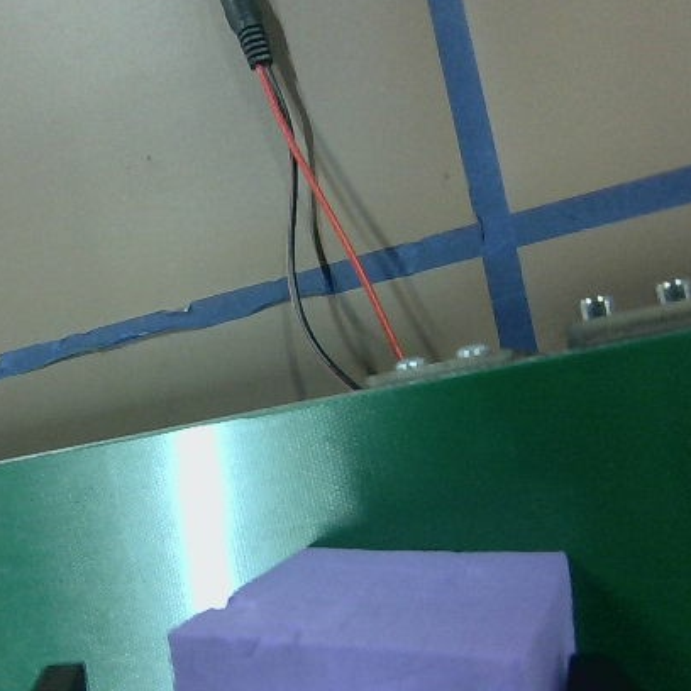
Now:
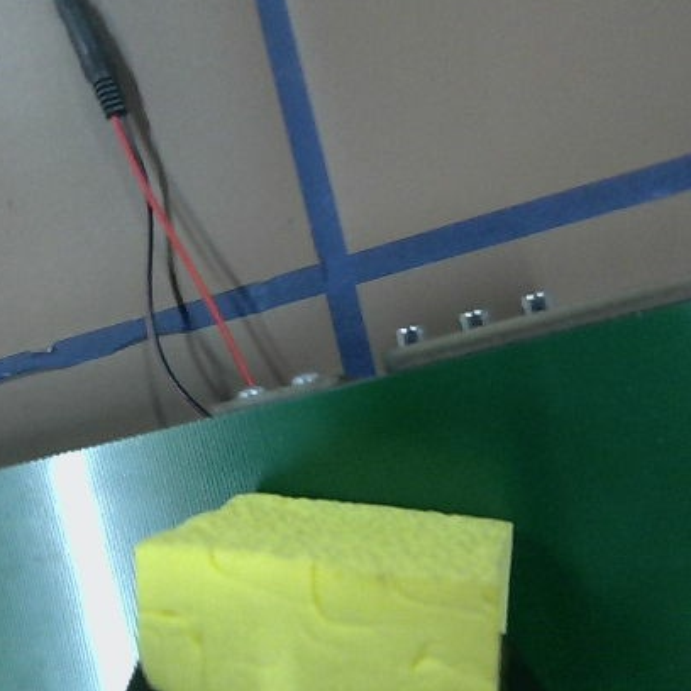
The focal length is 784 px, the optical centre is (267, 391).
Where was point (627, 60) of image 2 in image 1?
out of view
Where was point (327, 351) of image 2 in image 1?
[483, 320]
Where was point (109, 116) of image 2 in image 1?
[253, 65]
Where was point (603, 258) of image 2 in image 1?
out of view
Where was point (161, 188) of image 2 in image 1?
[306, 141]
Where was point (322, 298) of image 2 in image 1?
[478, 262]
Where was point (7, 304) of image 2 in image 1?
[144, 262]
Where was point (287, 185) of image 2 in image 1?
[443, 138]
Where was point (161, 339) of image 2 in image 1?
[303, 302]
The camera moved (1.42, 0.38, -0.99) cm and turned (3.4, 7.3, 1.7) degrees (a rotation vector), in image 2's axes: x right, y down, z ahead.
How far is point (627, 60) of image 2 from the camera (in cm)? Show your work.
Match in image 1: out of view, so can't triangulate
Estimated depth ≈ 22.7 cm
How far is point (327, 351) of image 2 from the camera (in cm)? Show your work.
Match in image 1: (483, 320)
Lens distortion: small
With the camera's turn undone = (483, 320) rotated by (-3.4, -7.3, -1.7) degrees = (377, 363)
Shift in x = 377 - 327 = 50 px
Pixels from centre = 377 - 267 = 110 px
Depth = (focal length × move right - pixels from centre × move ahead) / shift = (784 × 1.42 - 110 × (-0.99)) / 50 = (1113.28 - (-108.9)) / 50 = 1222.18 / 50 = 24.4 cm
